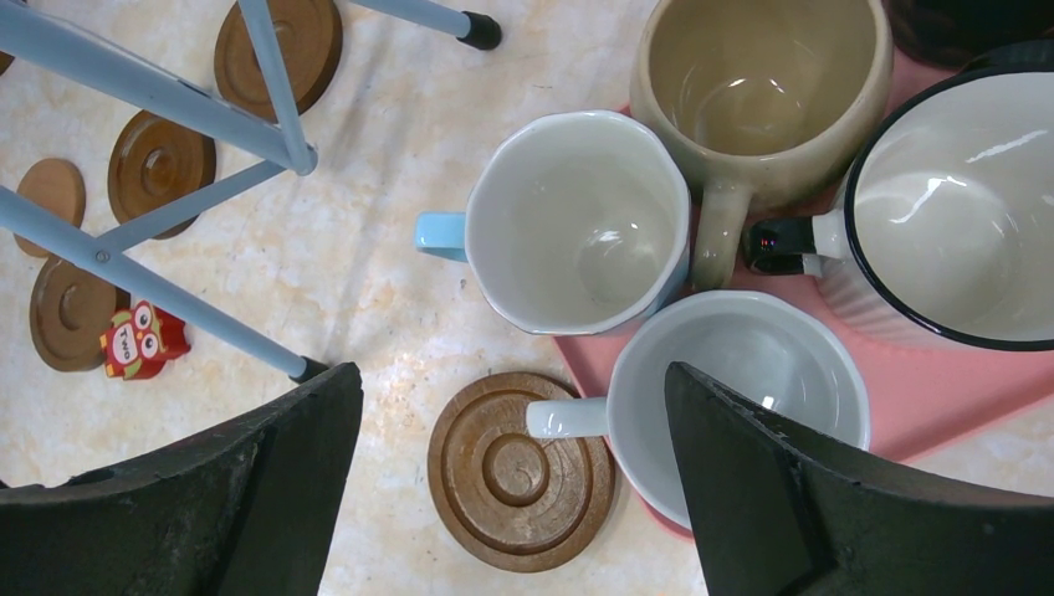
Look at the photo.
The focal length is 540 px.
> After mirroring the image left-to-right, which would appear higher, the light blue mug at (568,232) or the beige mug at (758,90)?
the beige mug
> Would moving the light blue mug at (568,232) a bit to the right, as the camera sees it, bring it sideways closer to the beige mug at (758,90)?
yes
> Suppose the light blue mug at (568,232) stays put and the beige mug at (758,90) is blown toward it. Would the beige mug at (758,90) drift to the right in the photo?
no
